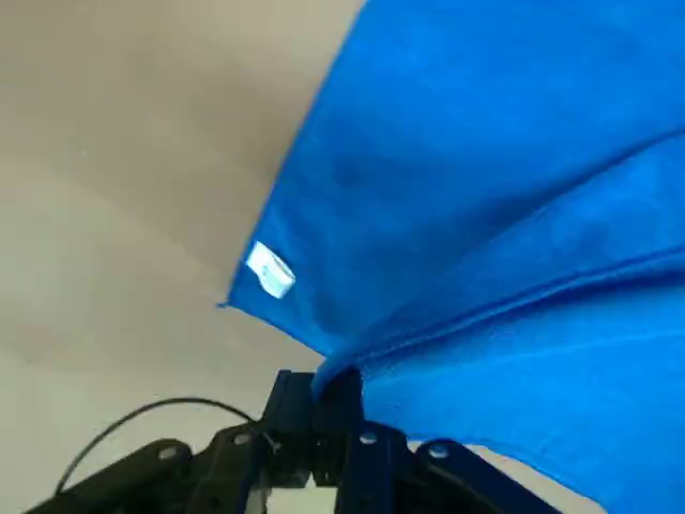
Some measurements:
Q1. Estimate how far the point at (231, 251) lies from the point at (608, 132) in the physical scene. Give it in meters.
A1. 0.232 meters

Q2. How far away from the viewer does the point at (231, 251) sit (meters)?
A2. 0.281 meters

Q3. How far would I have to move to get from the point at (392, 99) to the point at (23, 148) in a straight line (meters)?
A3. 0.246 meters

